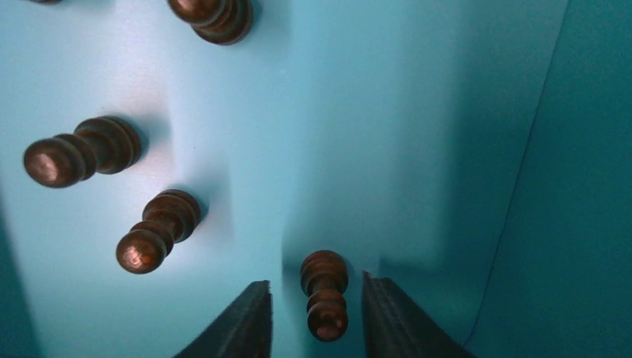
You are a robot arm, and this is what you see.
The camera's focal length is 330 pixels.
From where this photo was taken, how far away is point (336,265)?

That's 4.1 in.

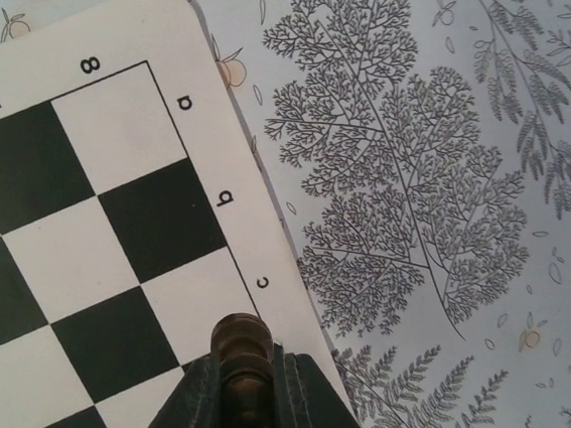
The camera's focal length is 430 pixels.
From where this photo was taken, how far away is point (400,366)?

That's 7.6 in.

